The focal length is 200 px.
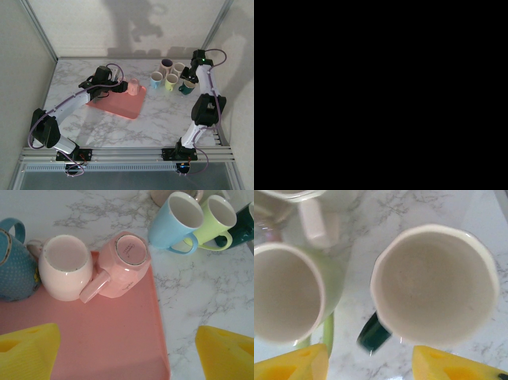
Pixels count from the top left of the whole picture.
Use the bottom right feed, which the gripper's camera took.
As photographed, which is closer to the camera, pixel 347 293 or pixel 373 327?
pixel 373 327

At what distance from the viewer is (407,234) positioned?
12.9 centimetres

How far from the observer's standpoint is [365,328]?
161mm

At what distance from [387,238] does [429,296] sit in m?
0.09

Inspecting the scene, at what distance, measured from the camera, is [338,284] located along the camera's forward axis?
19.7 centimetres

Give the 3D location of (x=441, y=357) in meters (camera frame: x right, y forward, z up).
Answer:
(0.023, 0.078, -0.028)

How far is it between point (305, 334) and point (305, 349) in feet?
0.24

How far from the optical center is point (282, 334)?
0.523ft

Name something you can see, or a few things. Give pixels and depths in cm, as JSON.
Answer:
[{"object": "dark green mug", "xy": [436, 285], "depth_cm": 23.2}, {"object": "yellow-green mug", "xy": [277, 291], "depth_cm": 19.2}]

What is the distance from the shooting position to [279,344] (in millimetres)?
153

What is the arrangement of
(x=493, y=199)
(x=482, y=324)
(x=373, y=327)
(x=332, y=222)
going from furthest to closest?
(x=493, y=199) > (x=332, y=222) > (x=373, y=327) > (x=482, y=324)

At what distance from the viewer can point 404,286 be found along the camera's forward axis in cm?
23.8

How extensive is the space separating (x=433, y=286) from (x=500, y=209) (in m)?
0.12

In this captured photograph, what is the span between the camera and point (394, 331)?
13.6 cm

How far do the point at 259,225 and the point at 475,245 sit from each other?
219mm

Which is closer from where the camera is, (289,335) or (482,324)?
(482,324)

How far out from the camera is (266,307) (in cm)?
17.6

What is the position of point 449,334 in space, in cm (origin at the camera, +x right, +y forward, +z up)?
(4.7, 13.8, -3.4)
